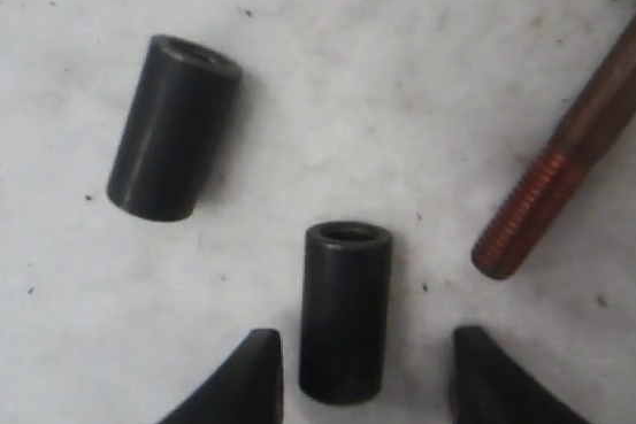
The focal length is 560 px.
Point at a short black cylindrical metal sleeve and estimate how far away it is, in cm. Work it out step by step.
Location: (188, 86)
Edge pixels: (148, 218), (199, 46)
Size in pixels = sqrt((199 - 148)^2 + (218 - 46)^2) = 179 px
Real size ≈ 3.5 cm
Distance = focal length * real size / size in pixels = 560 * 3.5 / 179 = 10.9 cm
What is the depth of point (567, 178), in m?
0.098
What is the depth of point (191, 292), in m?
0.131
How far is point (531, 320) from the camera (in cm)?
11.4
